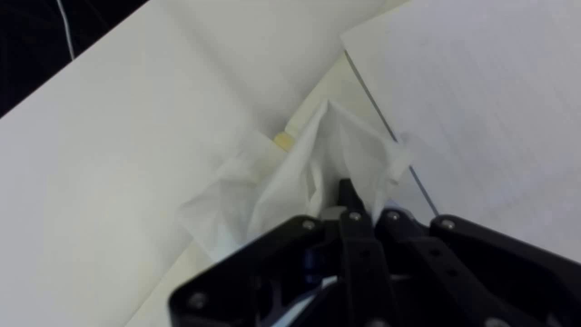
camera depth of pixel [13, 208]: 19 cm
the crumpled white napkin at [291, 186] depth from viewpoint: 17 cm
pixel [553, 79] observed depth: 18 cm
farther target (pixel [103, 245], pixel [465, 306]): Pixel [103, 245]
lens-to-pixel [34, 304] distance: 18 cm
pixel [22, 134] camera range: 19 cm
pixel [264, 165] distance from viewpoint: 18 cm
